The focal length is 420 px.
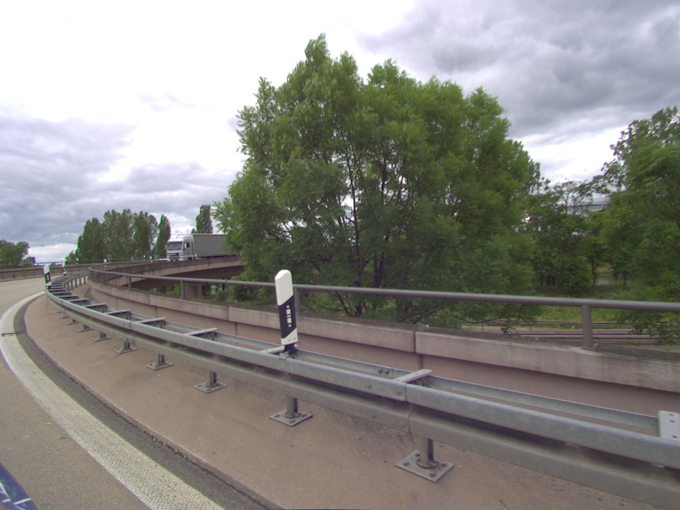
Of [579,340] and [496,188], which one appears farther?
[579,340]

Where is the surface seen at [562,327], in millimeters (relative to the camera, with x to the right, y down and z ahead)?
(21097, 6640, 41176)

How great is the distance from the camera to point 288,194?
633cm

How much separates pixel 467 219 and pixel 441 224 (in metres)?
0.42

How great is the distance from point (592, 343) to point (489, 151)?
1674cm

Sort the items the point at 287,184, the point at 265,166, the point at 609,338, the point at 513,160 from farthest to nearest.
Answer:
the point at 609,338, the point at 513,160, the point at 265,166, the point at 287,184

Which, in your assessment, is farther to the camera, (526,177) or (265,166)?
(526,177)

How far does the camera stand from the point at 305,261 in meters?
7.07

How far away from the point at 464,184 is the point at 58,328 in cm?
861

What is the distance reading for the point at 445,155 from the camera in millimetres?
7343

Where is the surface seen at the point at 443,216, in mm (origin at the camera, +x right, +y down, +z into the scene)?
(1650, -592, 6863)

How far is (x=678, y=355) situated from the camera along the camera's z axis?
18322 millimetres

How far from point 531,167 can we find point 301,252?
5.77 meters

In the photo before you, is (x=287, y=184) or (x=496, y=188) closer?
(x=287, y=184)

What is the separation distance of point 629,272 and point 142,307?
54523mm

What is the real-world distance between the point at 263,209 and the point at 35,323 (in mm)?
6487

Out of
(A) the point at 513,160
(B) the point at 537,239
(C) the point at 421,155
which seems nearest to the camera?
(C) the point at 421,155

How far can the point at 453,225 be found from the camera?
22.7 ft

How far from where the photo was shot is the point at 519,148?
9.72 metres

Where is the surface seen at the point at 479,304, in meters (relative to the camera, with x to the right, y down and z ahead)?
(2.36, 0.82, 7.29)

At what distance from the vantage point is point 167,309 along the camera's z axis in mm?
7608

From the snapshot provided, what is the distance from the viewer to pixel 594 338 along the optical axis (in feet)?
66.9

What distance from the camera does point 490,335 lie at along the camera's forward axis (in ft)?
76.0
